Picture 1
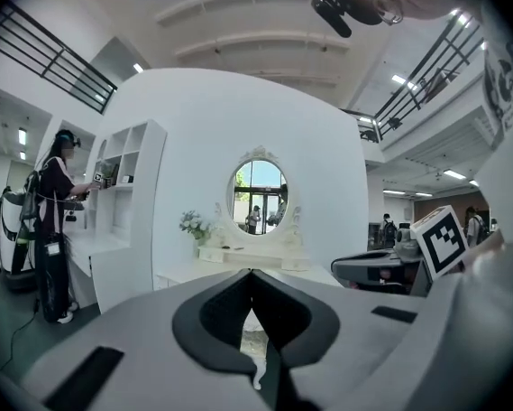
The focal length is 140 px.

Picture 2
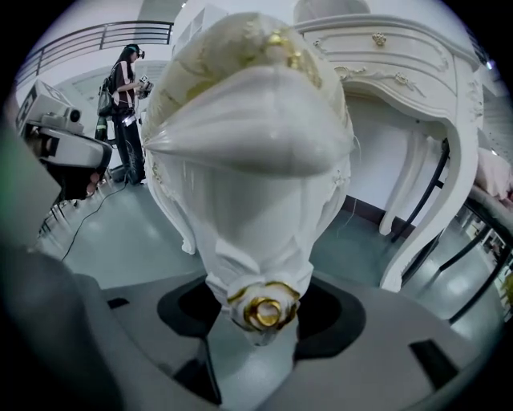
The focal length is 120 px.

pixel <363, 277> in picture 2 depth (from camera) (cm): 33.9
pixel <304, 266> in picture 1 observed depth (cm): 79.8
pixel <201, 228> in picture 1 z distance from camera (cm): 89.0
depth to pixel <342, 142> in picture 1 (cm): 100.9
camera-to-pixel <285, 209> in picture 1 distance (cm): 97.4
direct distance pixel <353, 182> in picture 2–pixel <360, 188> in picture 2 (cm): 5.4
